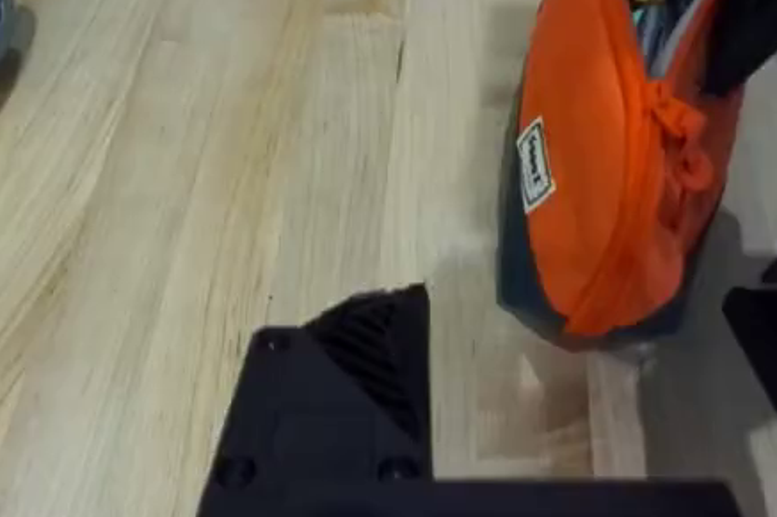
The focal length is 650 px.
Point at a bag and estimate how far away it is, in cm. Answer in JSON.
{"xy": [617, 151], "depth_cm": 22.2}
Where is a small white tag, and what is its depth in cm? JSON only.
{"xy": [537, 185], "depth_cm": 26.5}
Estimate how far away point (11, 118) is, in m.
0.324
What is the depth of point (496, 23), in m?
0.366
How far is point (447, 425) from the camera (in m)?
0.257
